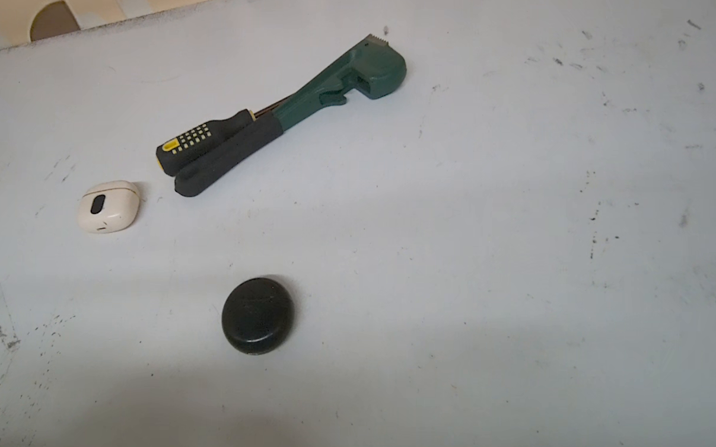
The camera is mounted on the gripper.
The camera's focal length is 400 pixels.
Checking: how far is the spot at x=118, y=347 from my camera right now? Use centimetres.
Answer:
The depth is 26.4 centimetres.
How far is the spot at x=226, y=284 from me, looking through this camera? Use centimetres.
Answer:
Roughly 28.3 centimetres from the viewpoint.
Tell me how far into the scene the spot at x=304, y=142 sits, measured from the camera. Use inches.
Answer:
13.9 inches, roughly.
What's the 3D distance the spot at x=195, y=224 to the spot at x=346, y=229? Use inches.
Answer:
I'd say 5.0 inches.
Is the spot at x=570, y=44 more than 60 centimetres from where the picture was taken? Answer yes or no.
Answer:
No.
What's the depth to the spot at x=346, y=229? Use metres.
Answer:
That's 0.299 metres.
